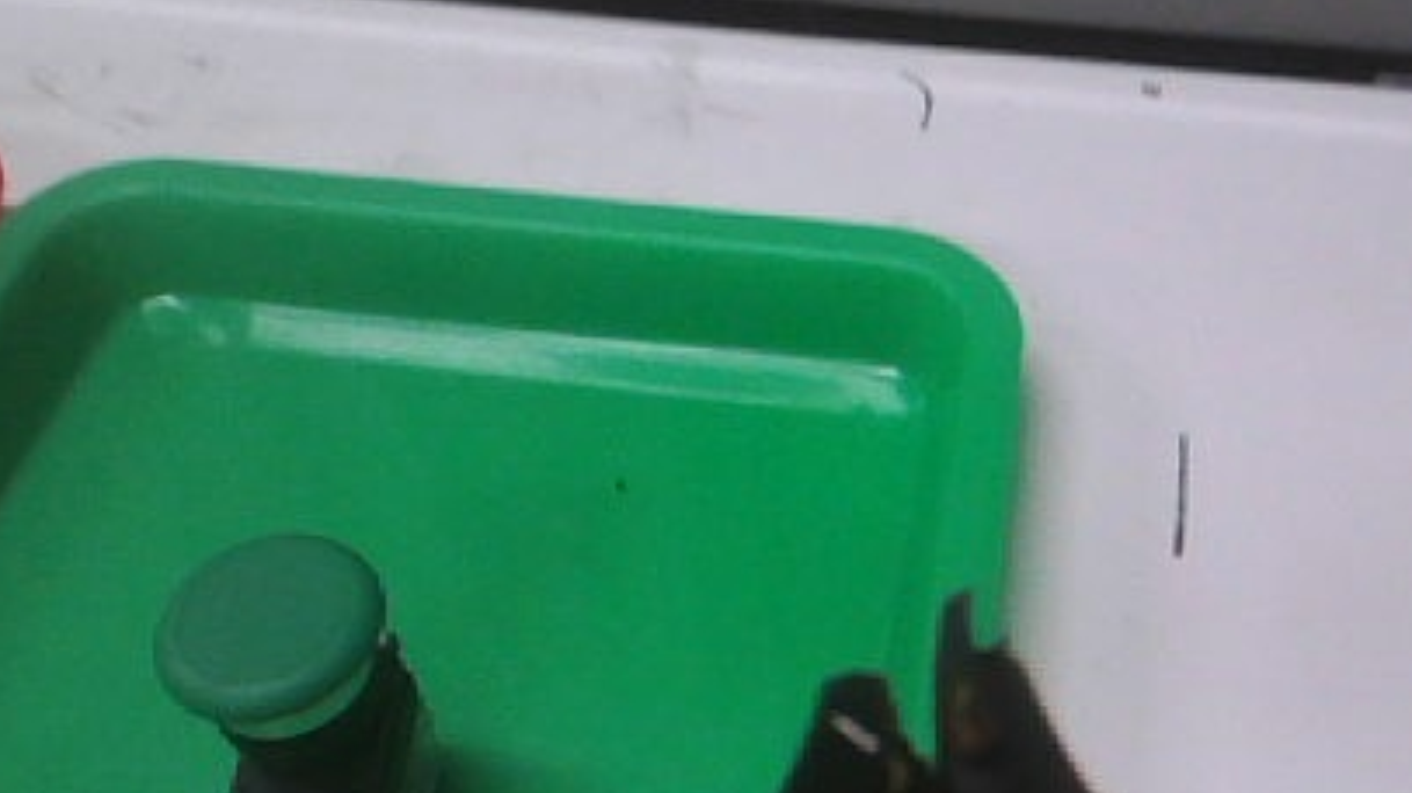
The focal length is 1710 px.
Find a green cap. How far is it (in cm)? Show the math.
Location: (269, 631)
Edge pixels: (226, 724), (319, 537)
Apparent span = √((319 − 226)² + (724 − 537)²) = 209 px
True span ≈ 3.4 cm
Depth = focal length × true span / apparent span = 1710 × 3.4 / 209 = 27.8 cm
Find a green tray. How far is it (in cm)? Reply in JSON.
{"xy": [666, 467], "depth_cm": 40.9}
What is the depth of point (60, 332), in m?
0.42
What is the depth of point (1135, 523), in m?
0.41
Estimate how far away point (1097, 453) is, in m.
0.42
